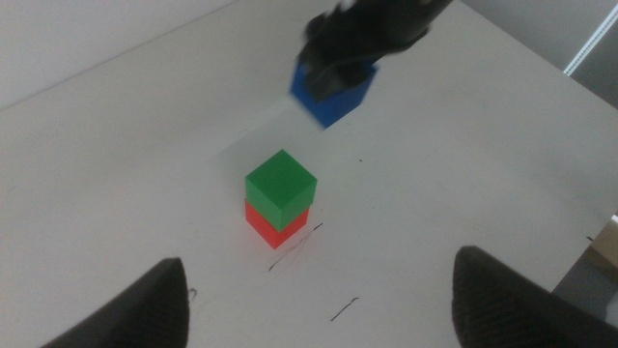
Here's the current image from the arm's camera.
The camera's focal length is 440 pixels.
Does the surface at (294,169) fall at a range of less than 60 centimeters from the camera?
yes
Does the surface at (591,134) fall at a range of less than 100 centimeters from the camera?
yes
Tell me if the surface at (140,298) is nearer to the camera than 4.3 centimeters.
no
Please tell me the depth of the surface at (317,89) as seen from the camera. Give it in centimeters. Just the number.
29.9
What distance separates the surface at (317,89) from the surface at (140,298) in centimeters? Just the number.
22.6
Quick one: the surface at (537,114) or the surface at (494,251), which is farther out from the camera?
surface at (537,114)
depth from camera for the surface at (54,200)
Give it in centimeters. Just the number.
50.4
